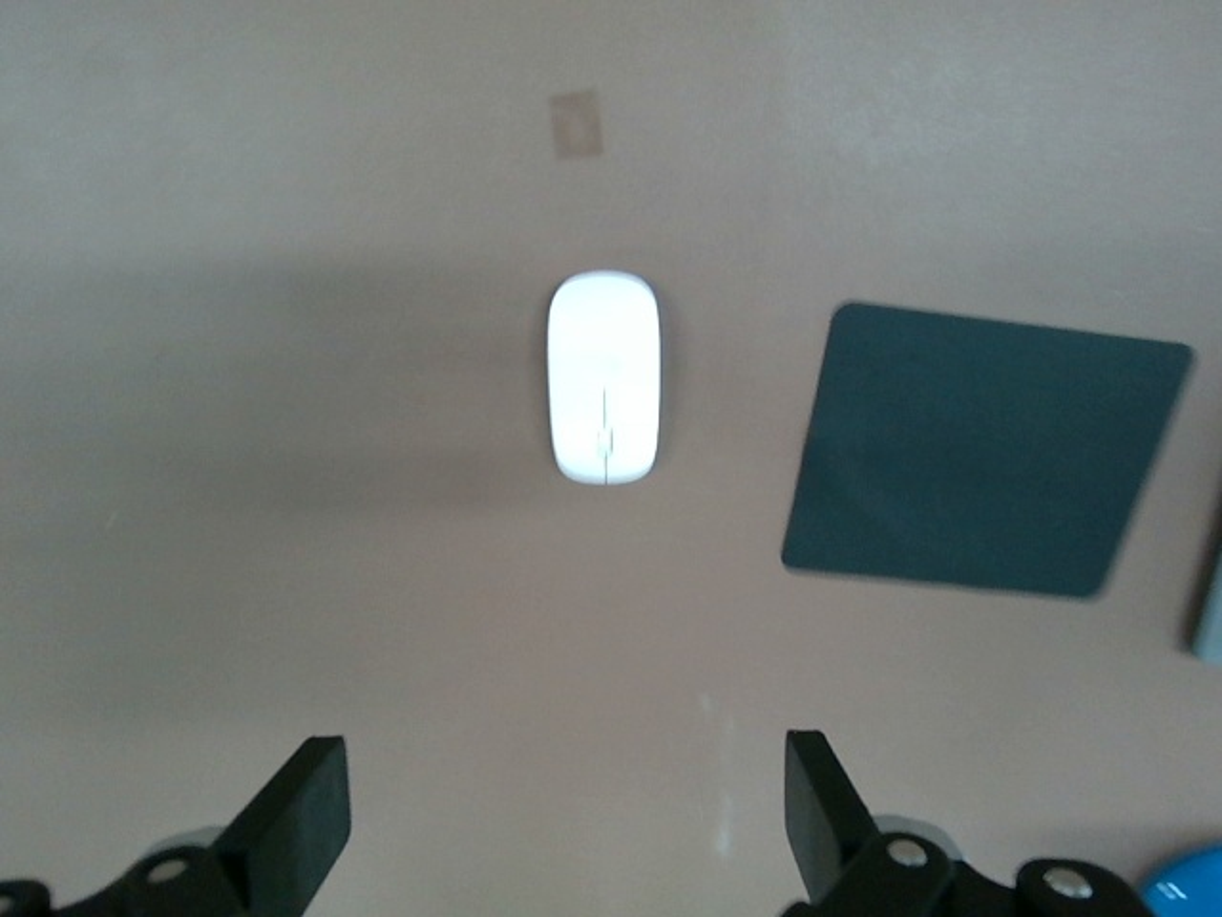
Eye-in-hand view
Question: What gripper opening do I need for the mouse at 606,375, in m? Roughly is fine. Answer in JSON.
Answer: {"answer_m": 0.06}

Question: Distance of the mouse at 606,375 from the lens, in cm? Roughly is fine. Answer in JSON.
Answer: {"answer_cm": 39}

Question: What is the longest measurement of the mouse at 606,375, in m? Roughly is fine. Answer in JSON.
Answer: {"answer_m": 0.12}

